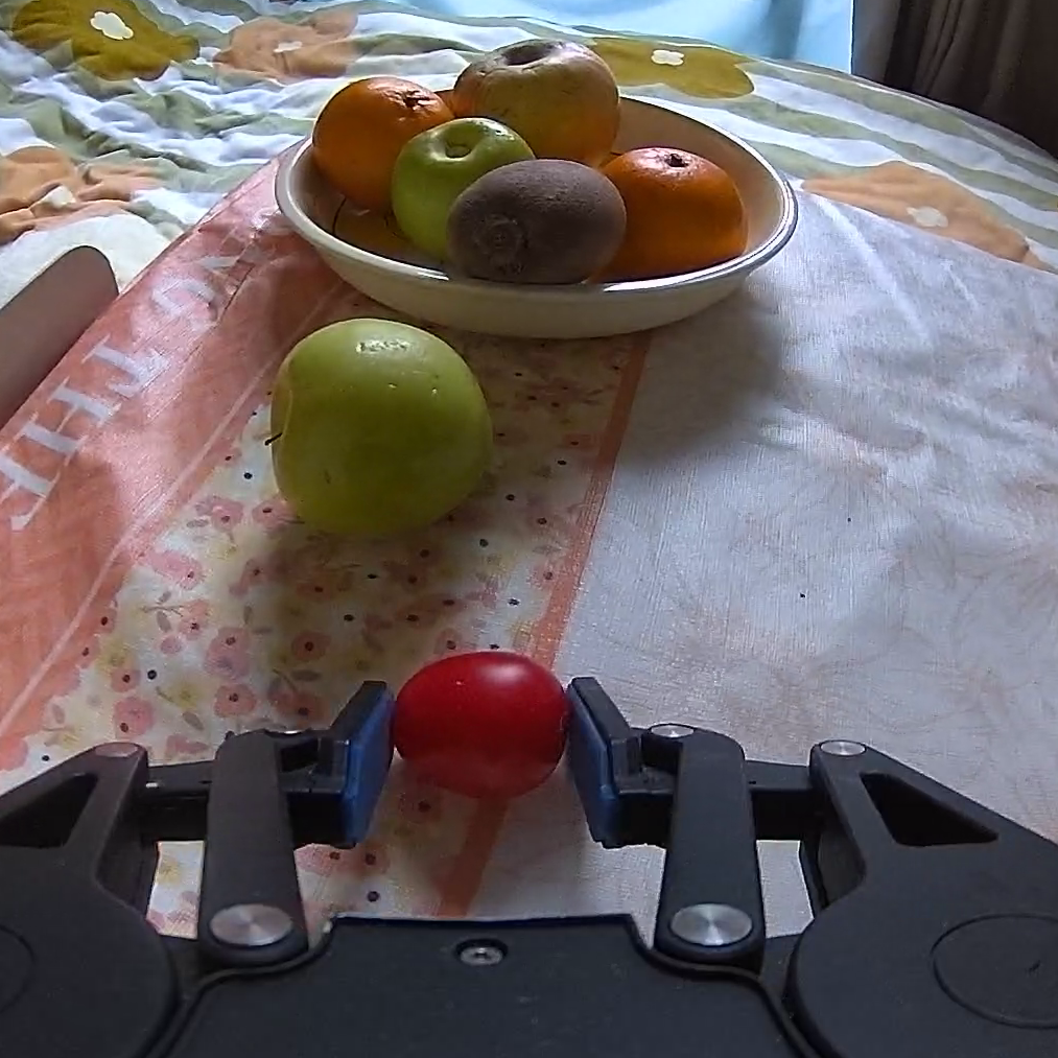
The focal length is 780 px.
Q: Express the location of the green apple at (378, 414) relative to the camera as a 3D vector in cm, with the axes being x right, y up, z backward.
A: (-2.3, 2.5, -17.2)
